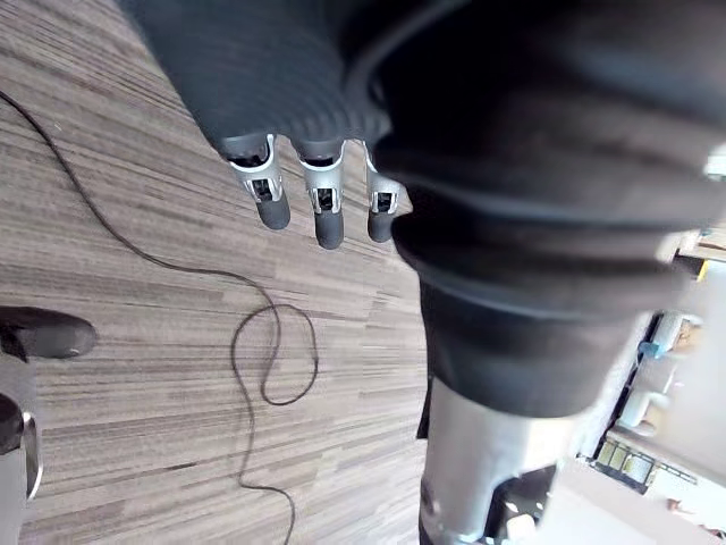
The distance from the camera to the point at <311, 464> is 100 cm.
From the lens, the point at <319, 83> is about 7 cm away.
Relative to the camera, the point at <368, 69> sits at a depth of 7 cm.
